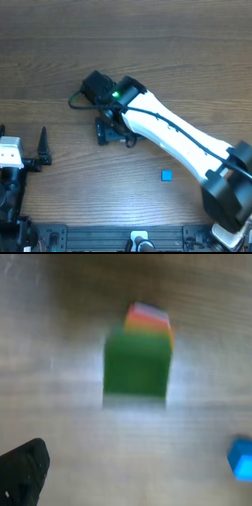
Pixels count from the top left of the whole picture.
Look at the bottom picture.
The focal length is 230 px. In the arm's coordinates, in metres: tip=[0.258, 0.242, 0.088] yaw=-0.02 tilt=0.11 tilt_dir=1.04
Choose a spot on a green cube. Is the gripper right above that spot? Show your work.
Green cube: pixel (136, 365)
Going straight down, the gripper lands at: (154, 368)
Error right in the picture: about -0.011 m
Error up in the picture: about 0.030 m
Picture right, in the arm's axes = (cos(yaw), sin(yaw)) = (cos(-0.02), sin(-0.02)) = (1.000, -0.020)
Picture up, in the arm's axes = (-sin(yaw), cos(yaw)) = (0.020, 1.000)
Move = error right * picture right + error up * picture up = -0.011 * (1.000, -0.020) + 0.030 * (0.020, 1.000) = (-0.010, 0.030) m
Target = tip + move = (0.258, 0.242) + (-0.010, 0.030) = (0.248, 0.272) m
Length of the move = sqrt((-0.010)^2 + 0.030^2) = 0.032 m
Lined up (within 0.02 m)? 0.032 >= 0.02, so no
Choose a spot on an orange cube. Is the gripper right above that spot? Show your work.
Orange cube: pixel (148, 320)
Going straight down, the gripper lands at: (154, 368)
Error right in the picture: about -0.005 m
Error up in the picture: about 0.046 m
Picture right, in the arm's axes = (cos(yaw), sin(yaw)) = (cos(-0.02), sin(-0.02)) = (1.000, -0.020)
Picture up, in the arm's axes = (-sin(yaw), cos(yaw)) = (0.020, 1.000)
Move = error right * picture right + error up * picture up = -0.005 * (1.000, -0.020) + 0.046 * (0.020, 1.000) = (-0.004, 0.046) m
Target = tip + move = (0.258, 0.242) + (-0.004, 0.046) = (0.254, 0.288) m
Length of the move = sqrt((-0.004)^2 + 0.046^2) = 0.046 m
Lined up (within 0.02 m)? 0.046 >= 0.02, so no
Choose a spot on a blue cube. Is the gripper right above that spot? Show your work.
Blue cube: pixel (245, 459)
Going straight down, the gripper lands at: (154, 368)
Error right in the picture: about 0.088 m
Error up in the picture: about -0.084 m
Picture right, in the arm's axes = (cos(yaw), sin(yaw)) = (cos(-0.02), sin(-0.02)) = (1.000, -0.020)
Picture up, in the arm's axes = (-sin(yaw), cos(yaw)) = (0.020, 1.000)
Move = error right * picture right + error up * picture up = 0.088 * (1.000, -0.020) + (-0.084) * (0.020, 1.000) = (0.086, -0.086) m
Target = tip + move = (0.258, 0.242) + (0.086, -0.086) = (0.344, 0.156) m
Length of the move = sqrt(0.086^2 + (-0.086)^2) = 0.122 m
Lined up (within 0.02 m)? 0.122 >= 0.02, so no
